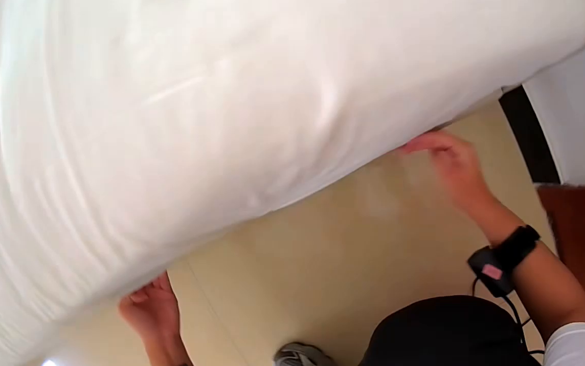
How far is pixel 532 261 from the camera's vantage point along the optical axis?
28.5 centimetres

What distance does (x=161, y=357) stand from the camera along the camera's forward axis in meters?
0.349

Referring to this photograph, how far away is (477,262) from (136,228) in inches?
14.50

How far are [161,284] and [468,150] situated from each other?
17.91 inches

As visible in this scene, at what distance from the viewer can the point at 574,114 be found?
0.402 m

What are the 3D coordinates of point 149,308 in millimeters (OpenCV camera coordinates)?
(-202, 167, 376)

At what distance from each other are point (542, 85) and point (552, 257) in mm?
356

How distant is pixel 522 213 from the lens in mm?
567

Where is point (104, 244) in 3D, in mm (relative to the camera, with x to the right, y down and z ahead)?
(-107, 32, 151)

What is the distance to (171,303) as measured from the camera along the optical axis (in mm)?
397

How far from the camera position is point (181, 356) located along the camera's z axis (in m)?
0.370

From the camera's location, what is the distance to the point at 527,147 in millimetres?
537

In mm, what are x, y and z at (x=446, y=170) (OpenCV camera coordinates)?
(192, -17, 360)

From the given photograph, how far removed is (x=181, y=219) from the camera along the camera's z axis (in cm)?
15.7

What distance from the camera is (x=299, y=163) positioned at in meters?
0.159
